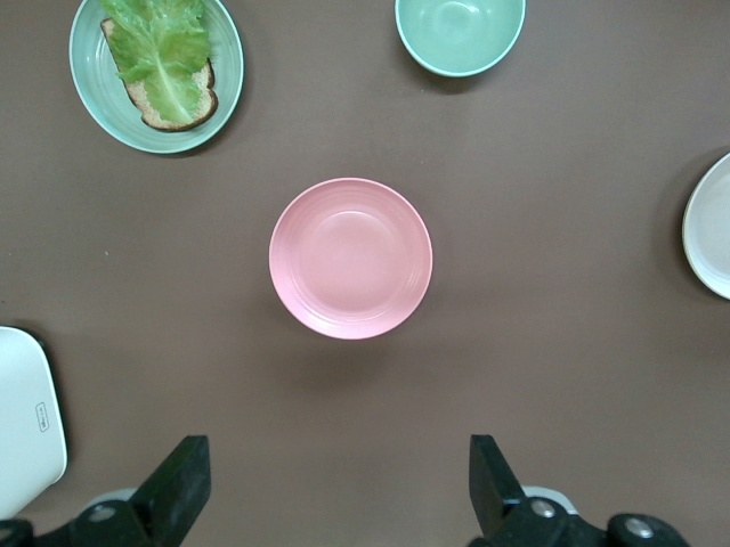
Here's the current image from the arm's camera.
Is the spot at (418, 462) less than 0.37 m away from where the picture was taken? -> No.
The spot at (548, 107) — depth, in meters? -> Looks like 0.518 m.
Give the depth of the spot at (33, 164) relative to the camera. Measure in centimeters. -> Around 54.9 cm.
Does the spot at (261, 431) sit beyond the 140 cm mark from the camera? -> No.
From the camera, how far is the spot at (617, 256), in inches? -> I'd say 21.6 in.
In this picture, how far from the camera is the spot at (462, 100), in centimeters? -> Somewhere near 52.0 cm.
